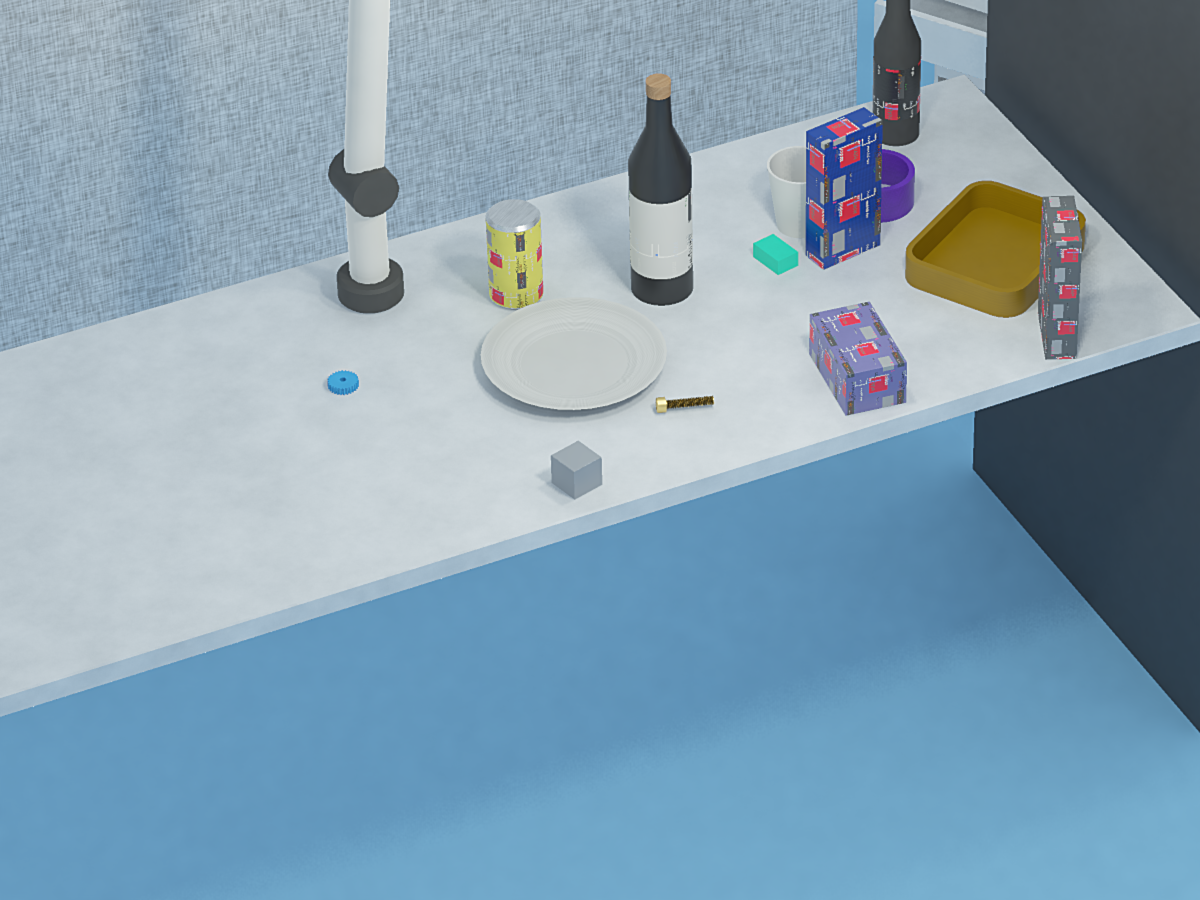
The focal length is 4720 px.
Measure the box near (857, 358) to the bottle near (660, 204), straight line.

About 0.31 metres, straight-line.

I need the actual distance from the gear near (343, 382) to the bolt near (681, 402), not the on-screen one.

That's roughly 0.40 metres.

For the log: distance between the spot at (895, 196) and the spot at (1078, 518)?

Roughly 0.65 metres in a straight line.

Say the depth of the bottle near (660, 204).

Approximately 5.60 metres.

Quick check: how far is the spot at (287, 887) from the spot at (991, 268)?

1.17 metres

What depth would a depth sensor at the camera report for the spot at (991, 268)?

Its depth is about 5.73 metres.

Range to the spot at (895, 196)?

That's 5.80 metres.

